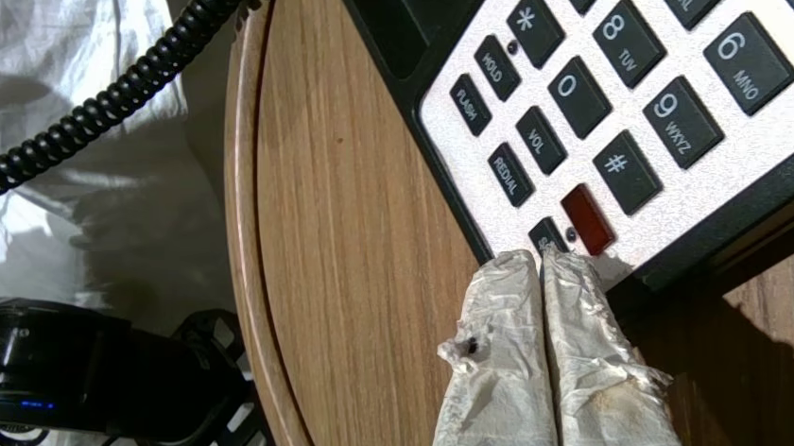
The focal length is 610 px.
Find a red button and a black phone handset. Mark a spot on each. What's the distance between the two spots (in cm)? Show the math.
Red button: at (580, 208), depth ≈ 13.6 cm
Black phone handset: at (114, 104), depth ≈ 27.4 cm
Gap across the image ≈ 20.3 cm
Depth gap = 27.4 − 13.6 = 13.8 cm
Distance = √(gap across the image² + depth gap²) = √(20.3² + 13.8²) = 24.5 cm
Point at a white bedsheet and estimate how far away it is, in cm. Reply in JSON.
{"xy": [9, 38], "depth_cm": 38.0}
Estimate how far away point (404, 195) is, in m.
0.225
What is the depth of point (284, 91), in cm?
26.7
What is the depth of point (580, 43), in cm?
13.0
